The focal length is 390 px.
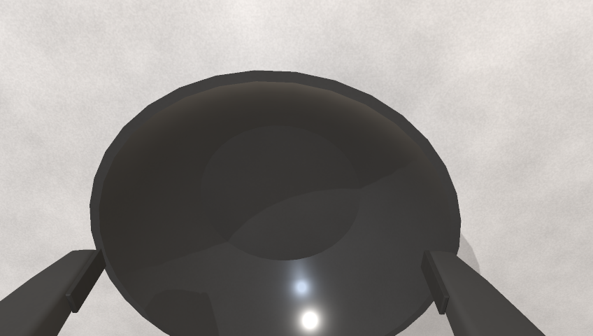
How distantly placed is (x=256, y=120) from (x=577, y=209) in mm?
139

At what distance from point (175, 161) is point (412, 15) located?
0.10 m

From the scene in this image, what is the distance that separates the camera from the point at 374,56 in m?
0.14

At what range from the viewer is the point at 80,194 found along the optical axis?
0.549 feet

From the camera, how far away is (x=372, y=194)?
15.4 cm

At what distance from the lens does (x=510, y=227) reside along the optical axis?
0.17 metres

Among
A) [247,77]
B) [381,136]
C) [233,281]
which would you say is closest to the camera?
[247,77]

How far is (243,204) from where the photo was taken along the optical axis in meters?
0.16

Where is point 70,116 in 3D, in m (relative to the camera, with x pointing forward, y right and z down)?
(0.150, -0.088, -0.020)

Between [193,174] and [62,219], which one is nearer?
[193,174]

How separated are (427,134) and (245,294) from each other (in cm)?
10.3

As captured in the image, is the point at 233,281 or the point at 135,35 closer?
the point at 135,35

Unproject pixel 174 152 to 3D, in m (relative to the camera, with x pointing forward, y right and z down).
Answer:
(0.140, -0.044, -0.006)

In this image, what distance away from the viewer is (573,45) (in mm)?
132

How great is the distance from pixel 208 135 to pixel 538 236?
14.8cm

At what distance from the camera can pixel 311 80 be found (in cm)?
10.4

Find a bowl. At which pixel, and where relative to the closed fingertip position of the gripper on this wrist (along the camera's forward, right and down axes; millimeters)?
(273, 210), offset (41, 1, -11)

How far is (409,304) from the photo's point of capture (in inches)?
5.79
